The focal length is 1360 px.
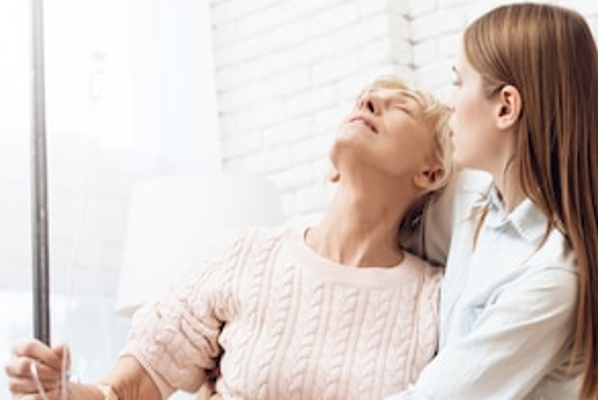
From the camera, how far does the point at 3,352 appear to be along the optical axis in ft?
10.7

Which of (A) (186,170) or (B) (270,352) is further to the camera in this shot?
(A) (186,170)

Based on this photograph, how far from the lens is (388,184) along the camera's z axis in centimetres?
154

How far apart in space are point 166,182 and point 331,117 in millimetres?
845

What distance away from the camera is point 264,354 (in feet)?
4.78

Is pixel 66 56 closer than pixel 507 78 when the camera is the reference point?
No

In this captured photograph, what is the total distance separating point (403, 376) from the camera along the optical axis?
145cm

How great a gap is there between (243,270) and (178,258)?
1544mm

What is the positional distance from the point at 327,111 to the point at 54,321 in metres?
0.99

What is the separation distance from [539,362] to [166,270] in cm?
178

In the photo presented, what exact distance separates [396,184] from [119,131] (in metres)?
2.27

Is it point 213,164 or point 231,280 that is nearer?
point 231,280

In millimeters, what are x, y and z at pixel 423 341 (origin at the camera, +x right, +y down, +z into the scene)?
(135, 154, 1468)

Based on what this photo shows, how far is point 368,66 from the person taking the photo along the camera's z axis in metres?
3.80

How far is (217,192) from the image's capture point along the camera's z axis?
3116 mm

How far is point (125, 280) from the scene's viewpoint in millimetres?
3119

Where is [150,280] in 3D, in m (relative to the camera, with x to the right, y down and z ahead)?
(-0.33, 0.18, 3.05)

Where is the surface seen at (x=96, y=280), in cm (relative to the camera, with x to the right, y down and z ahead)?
(-53, 21, 354)

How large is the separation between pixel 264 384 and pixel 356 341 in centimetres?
11

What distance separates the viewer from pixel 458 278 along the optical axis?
4.79 feet

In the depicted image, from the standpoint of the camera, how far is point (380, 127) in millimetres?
1541
